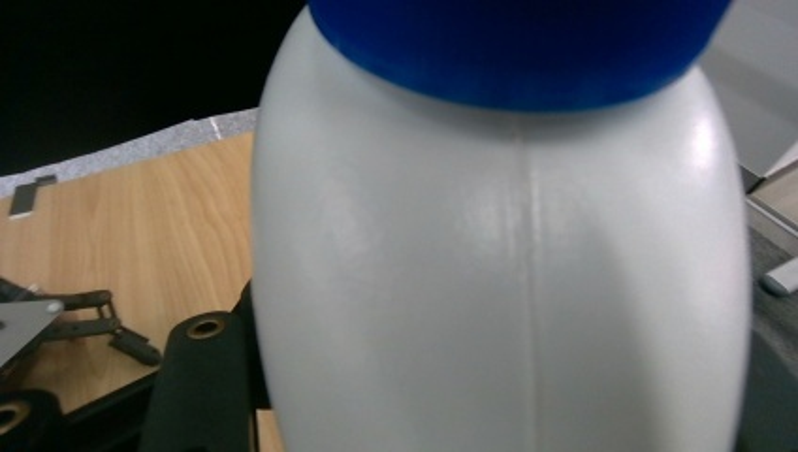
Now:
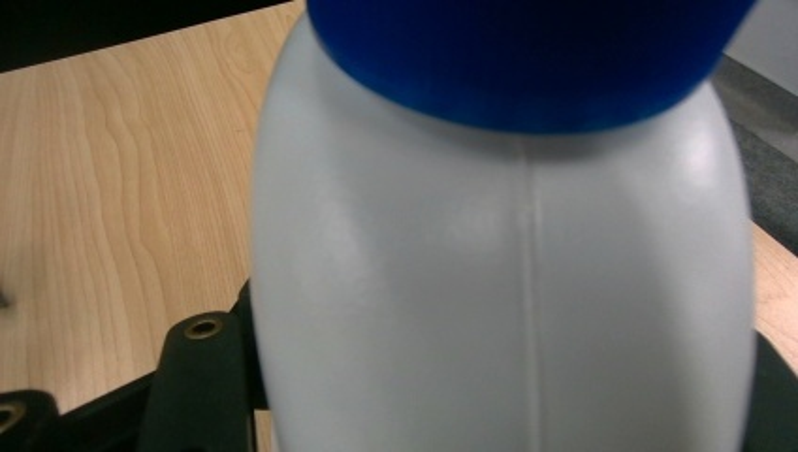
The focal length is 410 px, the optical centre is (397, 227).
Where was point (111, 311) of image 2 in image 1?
hidden
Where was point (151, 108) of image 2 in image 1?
[239, 201]
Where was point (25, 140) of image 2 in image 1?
[143, 228]
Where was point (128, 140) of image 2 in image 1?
[226, 229]
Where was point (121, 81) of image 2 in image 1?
[210, 177]
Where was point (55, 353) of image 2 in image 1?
hidden
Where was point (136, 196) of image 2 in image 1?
[240, 277]
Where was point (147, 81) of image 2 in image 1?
[232, 178]
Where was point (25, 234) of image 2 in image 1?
[159, 307]
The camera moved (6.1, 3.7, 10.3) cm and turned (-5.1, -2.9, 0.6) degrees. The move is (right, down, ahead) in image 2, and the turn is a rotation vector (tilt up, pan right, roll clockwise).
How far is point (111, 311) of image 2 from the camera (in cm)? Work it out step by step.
In image 1: hidden, so can't triangulate
Depth by eye ≈ 24.6 cm
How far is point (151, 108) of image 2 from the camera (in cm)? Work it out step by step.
In image 1: (239, 201)
Lens distortion: small
Corrected for the turn = (239, 201) rotated by (5.1, 2.9, -0.6) degrees = (261, 166)
Disparity in x = 261 - 151 = 110 px
Pixels from centre = 261 - 397 = -136 px
Depth = (focal length * move right - pixels from centre * move ahead) / disparity = (410 * 6.1 - (-136) * 10.3) / 110 = (2501 - (-1400.8)) / 110 = 3901.8 / 110 = 35.5 cm
